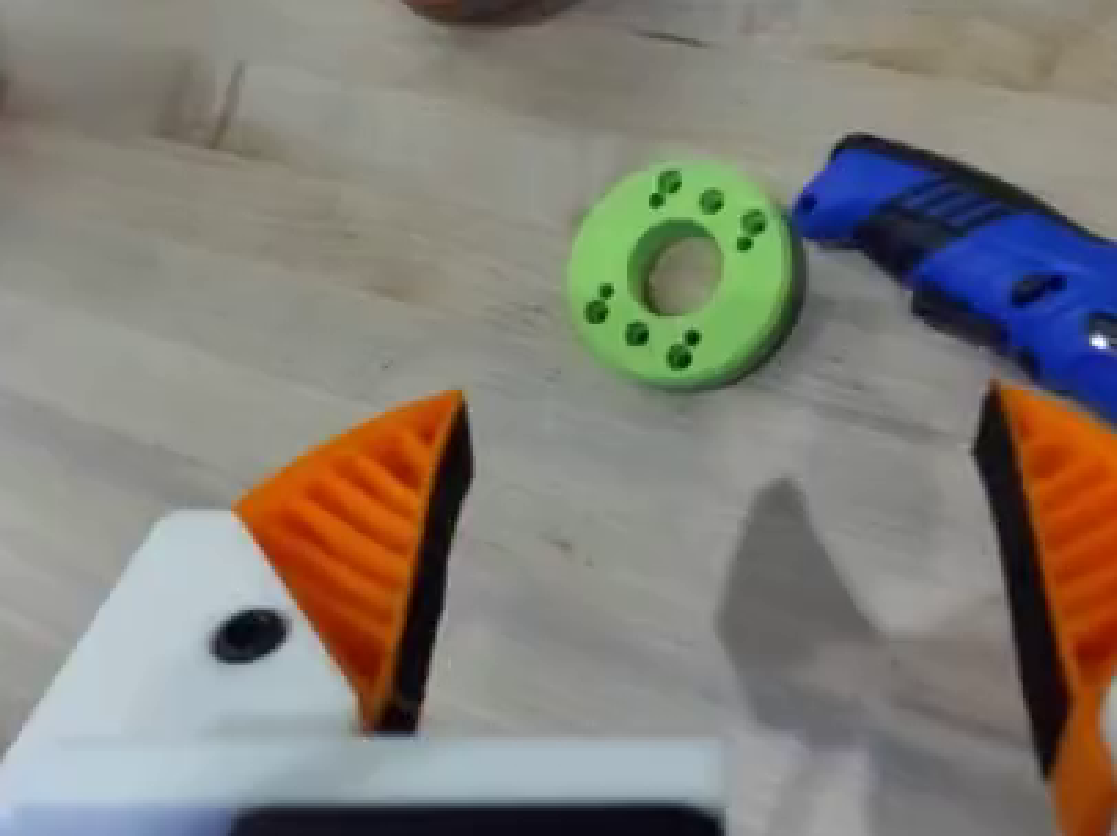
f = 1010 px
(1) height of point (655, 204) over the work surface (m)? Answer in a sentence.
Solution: Relative to the work surface, the height of point (655, 204) is 0.016 metres.
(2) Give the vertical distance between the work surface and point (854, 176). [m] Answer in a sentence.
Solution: Relative to the work surface, the height of point (854, 176) is 0.035 metres.
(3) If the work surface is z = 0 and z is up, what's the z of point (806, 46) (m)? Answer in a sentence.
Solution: Relative to the work surface, the height of point (806, 46) is 0.000 metres.
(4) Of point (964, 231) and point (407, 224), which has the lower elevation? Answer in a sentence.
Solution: The one that's lower is point (407, 224).
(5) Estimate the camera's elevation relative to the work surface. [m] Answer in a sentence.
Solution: The camera is 0.368 metres above the work surface.
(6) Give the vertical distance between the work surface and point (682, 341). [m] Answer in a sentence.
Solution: Point (682, 341) is 0.019 metres above the work surface.
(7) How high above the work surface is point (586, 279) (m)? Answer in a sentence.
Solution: Relative to the work surface, the height of point (586, 279) is 0.021 metres.
